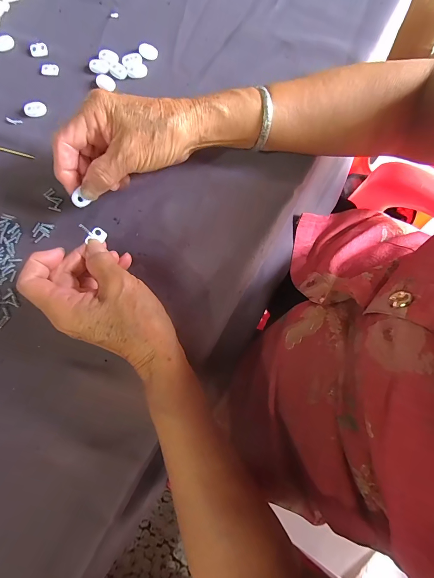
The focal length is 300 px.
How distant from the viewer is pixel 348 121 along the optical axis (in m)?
0.28

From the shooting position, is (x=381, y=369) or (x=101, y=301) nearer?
(x=381, y=369)

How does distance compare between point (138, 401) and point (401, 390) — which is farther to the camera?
point (138, 401)

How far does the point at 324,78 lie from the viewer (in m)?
0.27

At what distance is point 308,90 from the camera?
0.870 ft

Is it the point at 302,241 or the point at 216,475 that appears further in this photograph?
the point at 302,241

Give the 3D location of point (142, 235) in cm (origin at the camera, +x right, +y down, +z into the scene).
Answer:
(-7.5, -5.4, 30.4)

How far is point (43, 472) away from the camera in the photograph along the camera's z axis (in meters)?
0.26

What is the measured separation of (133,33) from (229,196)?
24.6 centimetres

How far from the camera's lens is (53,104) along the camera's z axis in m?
0.34

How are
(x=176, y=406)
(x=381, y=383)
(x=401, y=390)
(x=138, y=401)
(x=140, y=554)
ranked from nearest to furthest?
(x=401, y=390), (x=381, y=383), (x=176, y=406), (x=138, y=401), (x=140, y=554)

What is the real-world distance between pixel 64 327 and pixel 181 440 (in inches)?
4.69

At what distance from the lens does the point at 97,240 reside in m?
0.26

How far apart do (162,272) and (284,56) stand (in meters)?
0.29

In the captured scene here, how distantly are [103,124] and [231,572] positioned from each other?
1.126 ft

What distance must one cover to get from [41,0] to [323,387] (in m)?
0.55

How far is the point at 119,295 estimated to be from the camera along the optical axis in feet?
0.73

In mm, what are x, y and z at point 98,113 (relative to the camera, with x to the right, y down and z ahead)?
(-94, -139, 239)

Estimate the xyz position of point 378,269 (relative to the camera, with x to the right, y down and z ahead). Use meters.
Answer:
(0.142, -0.018, 0.267)

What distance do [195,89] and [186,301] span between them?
0.813 ft

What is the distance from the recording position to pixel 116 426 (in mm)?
265

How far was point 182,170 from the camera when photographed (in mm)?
311

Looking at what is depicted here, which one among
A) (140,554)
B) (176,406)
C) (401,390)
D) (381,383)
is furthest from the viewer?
(140,554)
